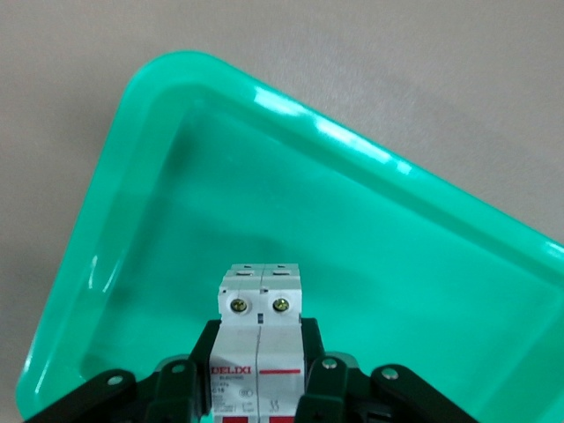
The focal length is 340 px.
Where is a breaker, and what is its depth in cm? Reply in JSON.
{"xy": [257, 372], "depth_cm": 12.3}
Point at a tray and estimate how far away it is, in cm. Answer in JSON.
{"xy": [222, 172], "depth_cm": 20.4}
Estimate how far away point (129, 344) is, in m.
0.234
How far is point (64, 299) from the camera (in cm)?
19.6
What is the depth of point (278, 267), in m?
0.176
